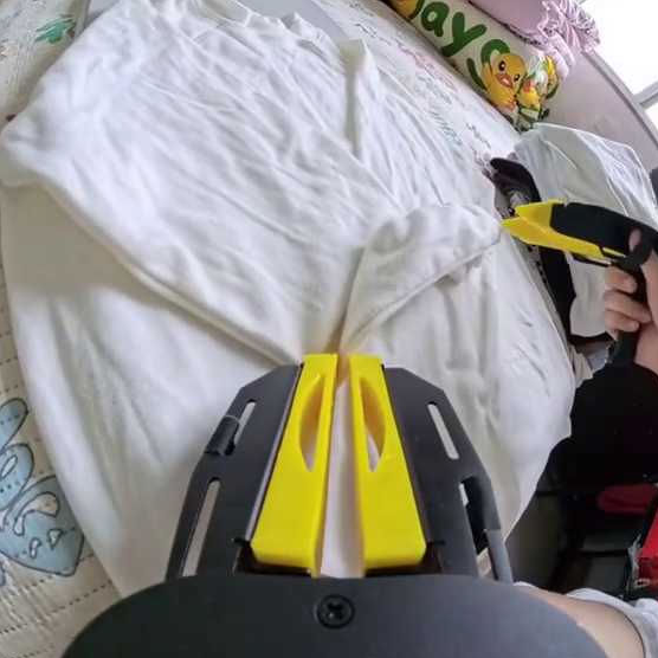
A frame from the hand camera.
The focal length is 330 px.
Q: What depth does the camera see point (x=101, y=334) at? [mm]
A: Approximately 124 millimeters.
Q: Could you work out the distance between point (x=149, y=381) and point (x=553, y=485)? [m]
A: That's roughly 1.655 meters.
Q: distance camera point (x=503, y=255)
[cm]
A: 38.4 centimeters.
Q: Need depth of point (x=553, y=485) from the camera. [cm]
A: Around 117.8 centimeters.
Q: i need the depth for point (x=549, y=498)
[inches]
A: 48.7 inches, roughly.
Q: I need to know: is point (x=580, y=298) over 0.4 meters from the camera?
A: yes
